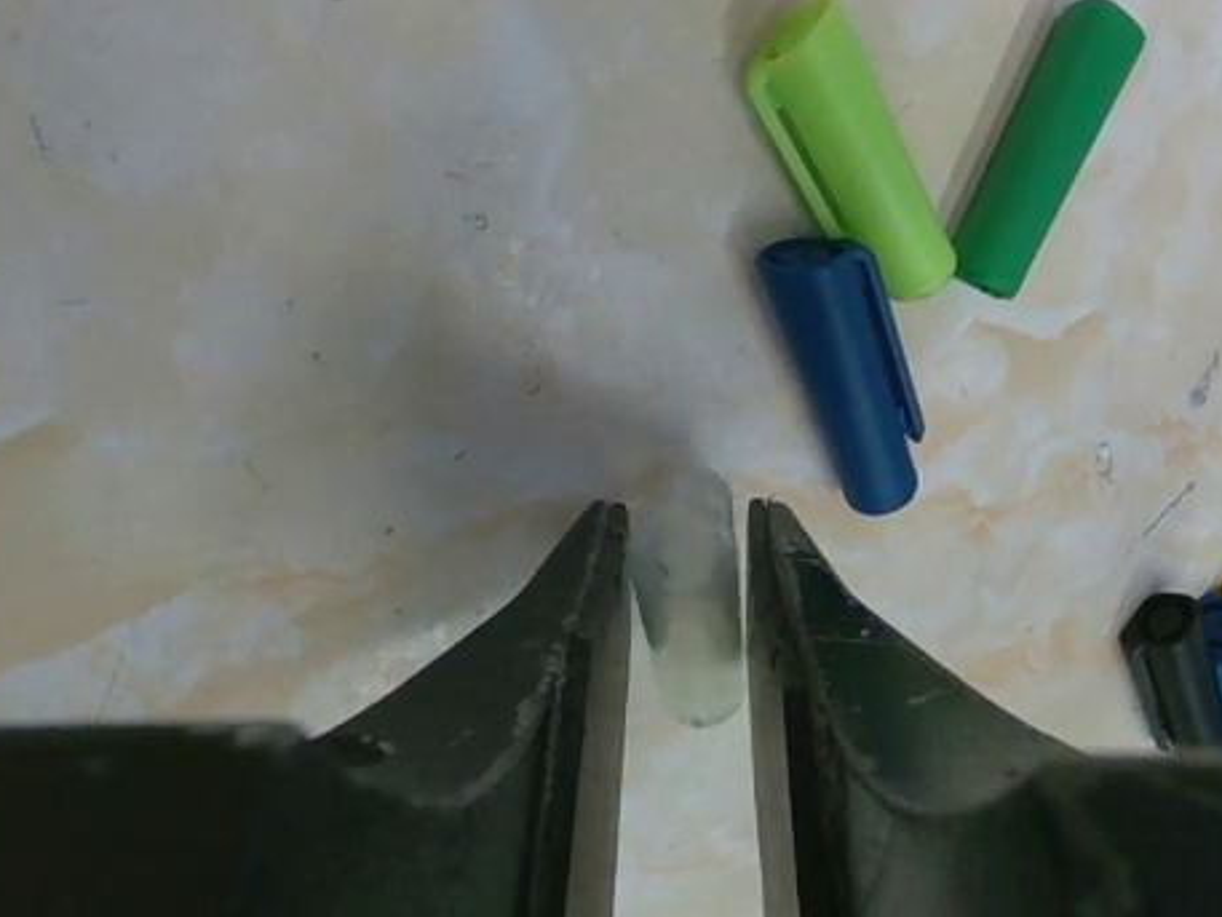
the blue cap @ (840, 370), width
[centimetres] 1.4 cm.
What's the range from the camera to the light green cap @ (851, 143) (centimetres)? 14.2 cm.
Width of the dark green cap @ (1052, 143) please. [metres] 0.012 m.
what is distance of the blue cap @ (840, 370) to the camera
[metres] 0.151 m.
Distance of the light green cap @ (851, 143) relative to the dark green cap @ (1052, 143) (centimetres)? 3.5 cm.
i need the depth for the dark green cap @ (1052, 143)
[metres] 0.159 m.
